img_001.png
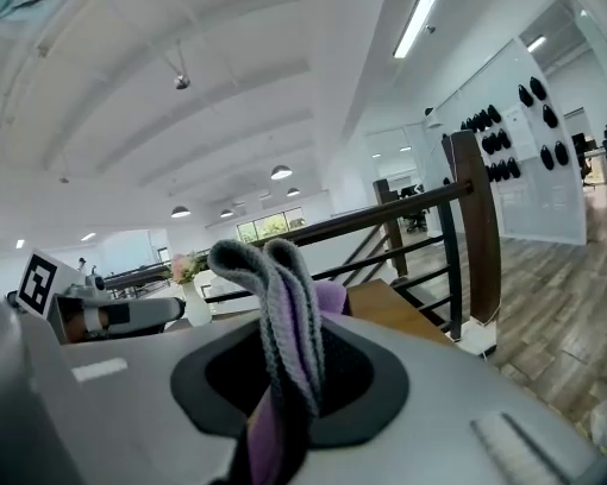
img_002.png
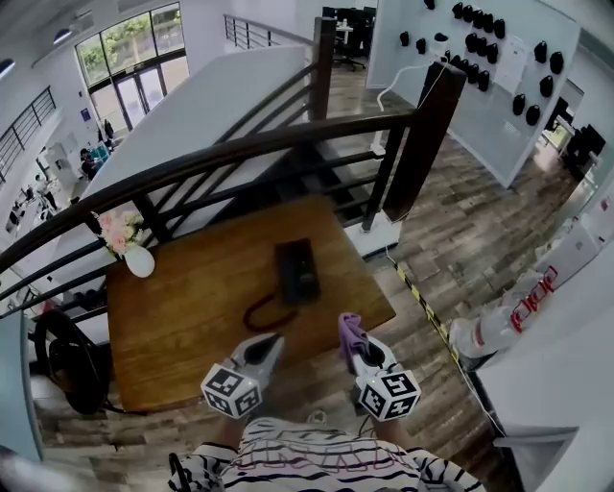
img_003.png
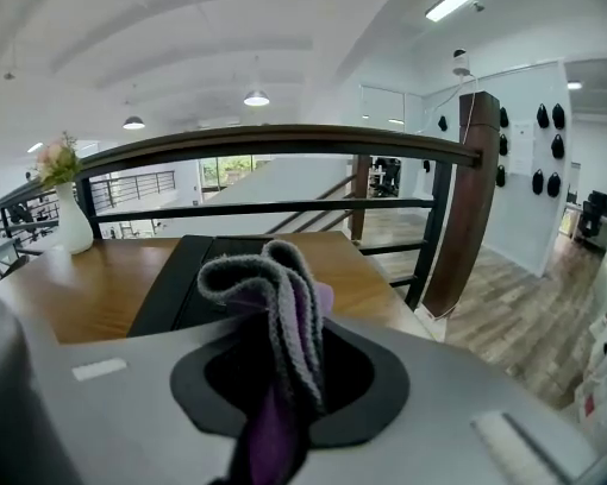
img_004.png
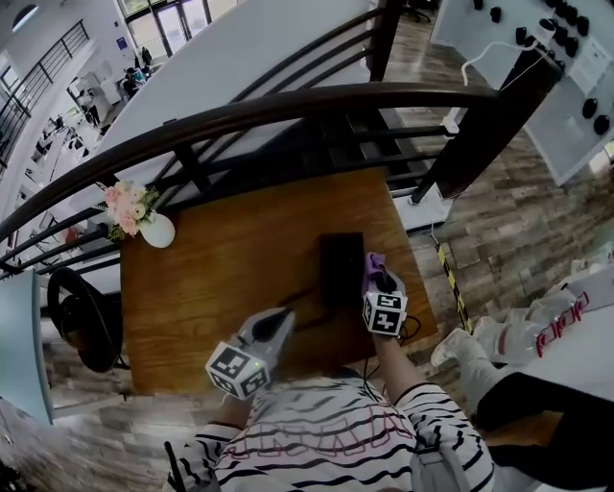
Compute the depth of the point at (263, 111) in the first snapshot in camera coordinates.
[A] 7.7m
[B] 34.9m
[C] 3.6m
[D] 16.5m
[C] 3.6m
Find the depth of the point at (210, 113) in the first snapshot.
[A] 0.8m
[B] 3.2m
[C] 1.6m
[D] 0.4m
[B] 3.2m
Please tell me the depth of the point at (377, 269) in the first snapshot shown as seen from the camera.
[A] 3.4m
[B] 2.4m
[B] 2.4m
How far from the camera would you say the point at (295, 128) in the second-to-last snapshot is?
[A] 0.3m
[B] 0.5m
[B] 0.5m
